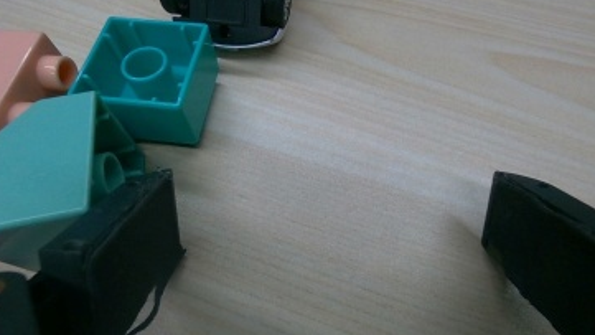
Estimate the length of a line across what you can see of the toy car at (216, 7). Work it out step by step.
Actual size ≈ 4.3 cm
Edges: (163, 7), (289, 7)
Apparent size = 289 − 163 = 126 px
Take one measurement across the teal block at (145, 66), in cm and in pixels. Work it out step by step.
Actual size ≈ 3.6 cm
Edges: (139, 138), (150, 20)
Apparent size = √((150 − 139)² + (138 − 20)²) = 119 px
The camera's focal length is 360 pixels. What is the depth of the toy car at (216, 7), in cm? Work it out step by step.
Distance from the camera = focal length × actual size ÷ apparent size = 360 × 4.3 ÷ 126 = 12.3 cm
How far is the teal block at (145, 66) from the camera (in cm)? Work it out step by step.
Distance from the camera = focal length × actual size ÷ apparent size = 360 × 3.6 ÷ 119 = 10.9 cm
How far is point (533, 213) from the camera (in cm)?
7.3
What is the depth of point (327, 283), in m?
0.10
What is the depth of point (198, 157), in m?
0.11
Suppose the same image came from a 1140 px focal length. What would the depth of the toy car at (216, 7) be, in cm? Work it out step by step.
Distance from the camera = focal length × actual size ÷ apparent size = 1140 × 4.3 ÷ 126 = 38.9 cm
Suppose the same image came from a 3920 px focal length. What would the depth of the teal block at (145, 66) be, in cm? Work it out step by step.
Distance from the camera = focal length × actual size ÷ apparent size = 3920 × 3.6 ÷ 119 = 118.6 cm
